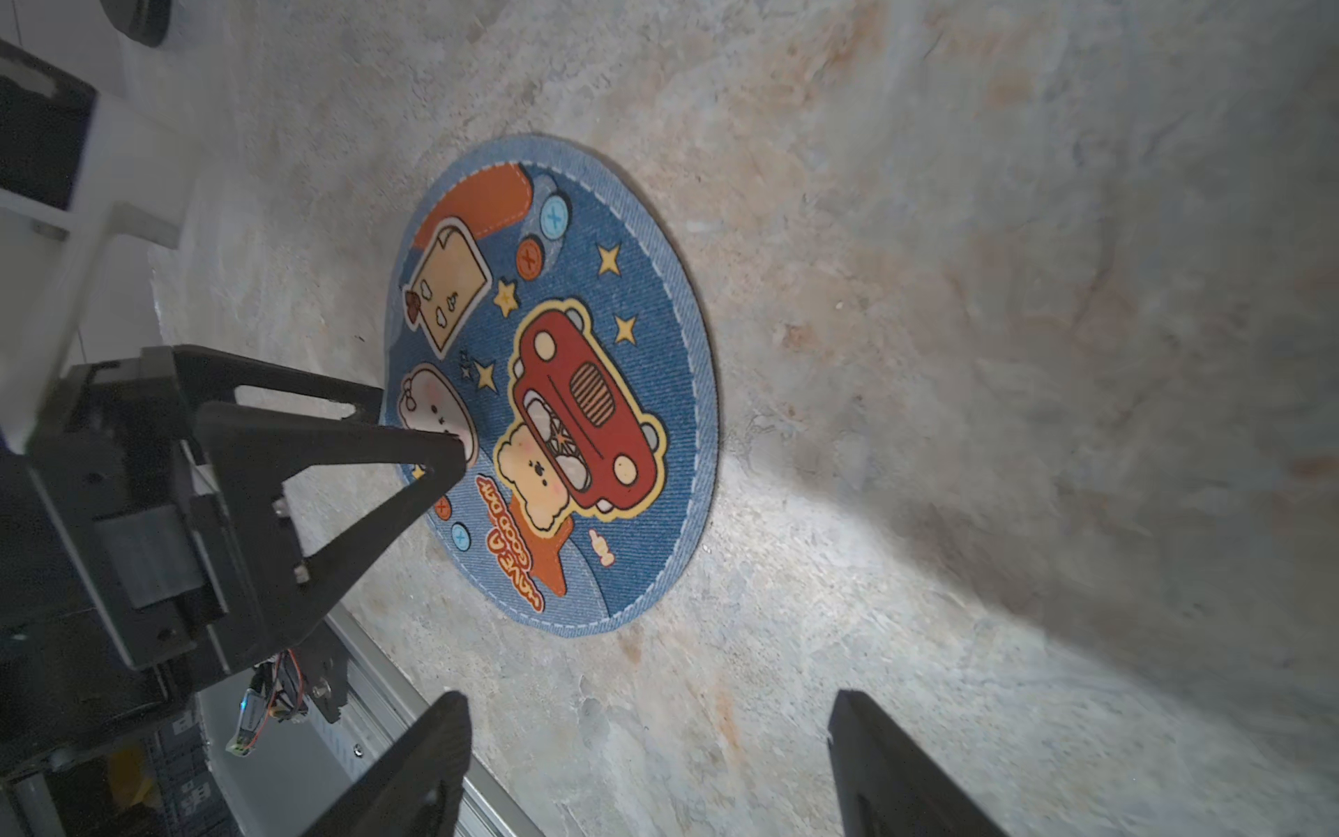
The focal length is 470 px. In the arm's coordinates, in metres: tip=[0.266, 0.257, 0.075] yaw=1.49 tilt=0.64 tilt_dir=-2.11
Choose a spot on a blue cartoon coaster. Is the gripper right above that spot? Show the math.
Blue cartoon coaster: pixel (551, 356)
Going straight down, the gripper lands at: (765, 577)
Gap right in the picture ≈ -0.087 m
Gap up in the picture ≈ 0.061 m
Picture right, in the arm's axes = (cos(yaw), sin(yaw)) = (cos(1.49), sin(1.49)) = (0.081, 0.997)
Picture up, in the arm's axes = (-sin(yaw), cos(yaw)) = (-0.997, 0.081)
Move = gap right × picture right + gap up × picture up = -0.087 × (0.081, 0.997) + 0.061 × (-0.997, 0.081) = (-0.068, -0.082) m
New position = tip + move = (0.266, 0.257) + (-0.068, -0.082) = (0.198, 0.175) m
Length of the move = √((-0.068)² + (-0.082)²) = 0.107 m
Lined up (within 0.02 m)? 0.107 ≥ 0.02, so no
